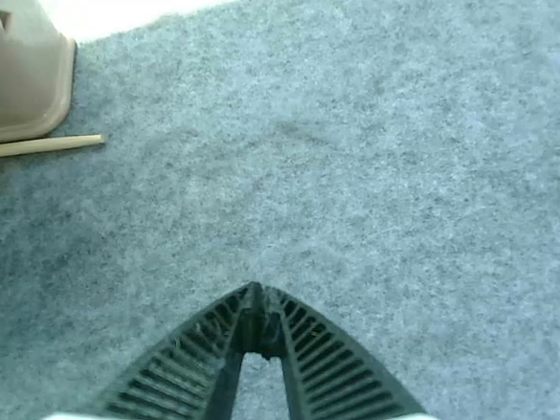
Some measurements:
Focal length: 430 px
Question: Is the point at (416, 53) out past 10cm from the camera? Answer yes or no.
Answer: Yes.

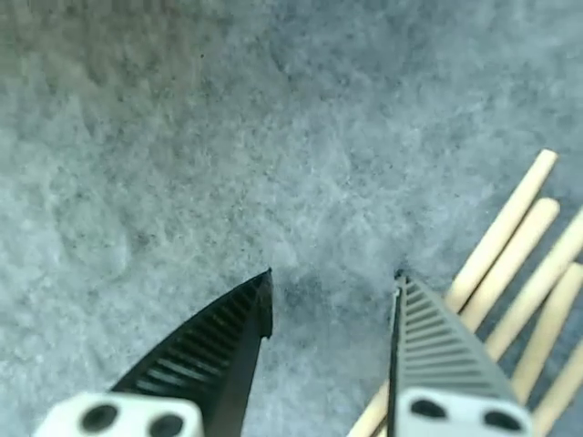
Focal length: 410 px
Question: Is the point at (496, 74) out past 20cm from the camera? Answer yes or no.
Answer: No.

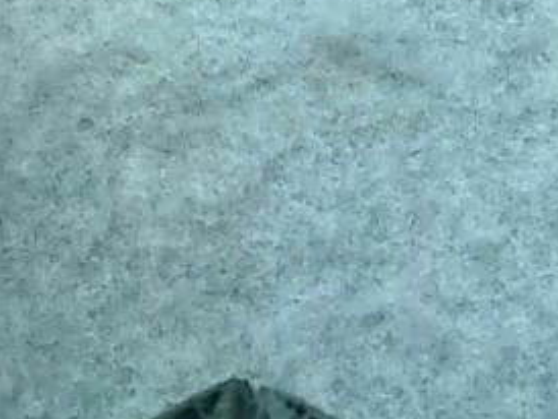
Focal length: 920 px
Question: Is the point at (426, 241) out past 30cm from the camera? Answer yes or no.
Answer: No.

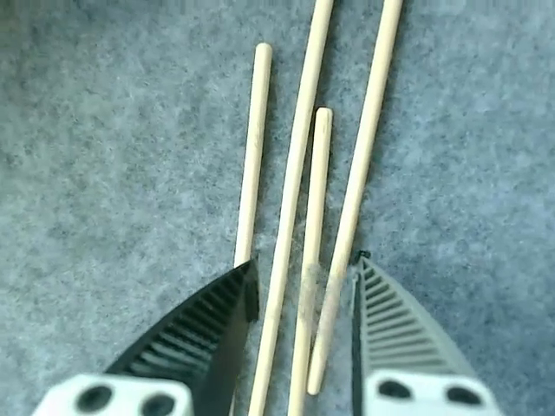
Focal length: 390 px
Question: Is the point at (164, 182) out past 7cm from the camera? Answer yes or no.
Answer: Yes.

